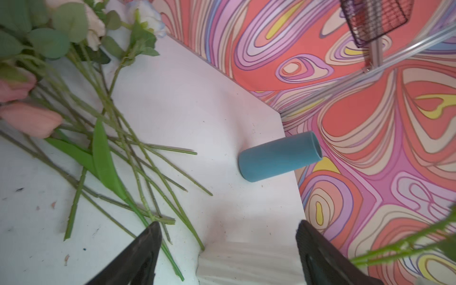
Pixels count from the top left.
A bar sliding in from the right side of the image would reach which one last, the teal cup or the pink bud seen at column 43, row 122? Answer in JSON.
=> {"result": "the pink bud"}
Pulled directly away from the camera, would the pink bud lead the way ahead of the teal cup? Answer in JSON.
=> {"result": "no"}
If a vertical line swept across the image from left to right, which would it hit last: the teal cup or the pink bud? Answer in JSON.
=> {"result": "the teal cup"}
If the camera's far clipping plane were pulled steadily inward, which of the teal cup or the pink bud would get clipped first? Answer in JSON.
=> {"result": "the teal cup"}
